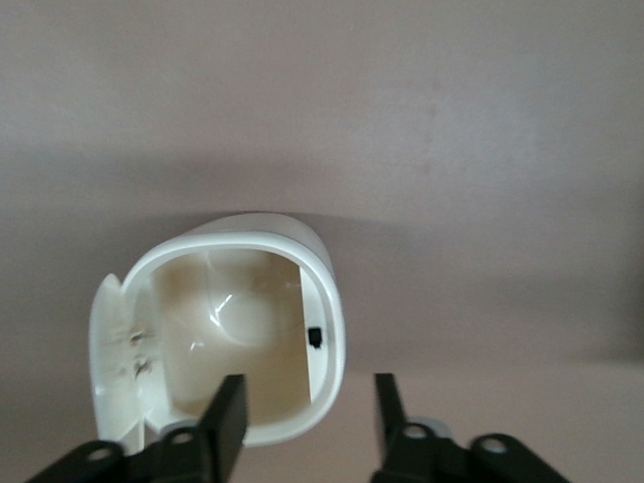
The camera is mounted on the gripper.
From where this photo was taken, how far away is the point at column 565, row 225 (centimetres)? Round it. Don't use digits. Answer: Thirty-eight centimetres
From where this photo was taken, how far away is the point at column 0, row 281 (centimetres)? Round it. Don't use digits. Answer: Thirty-nine centimetres
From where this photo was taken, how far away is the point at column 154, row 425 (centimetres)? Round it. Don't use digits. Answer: Twenty-six centimetres
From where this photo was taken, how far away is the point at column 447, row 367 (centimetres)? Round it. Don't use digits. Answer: Forty centimetres
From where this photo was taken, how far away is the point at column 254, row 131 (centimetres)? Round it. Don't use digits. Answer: Thirty-six centimetres
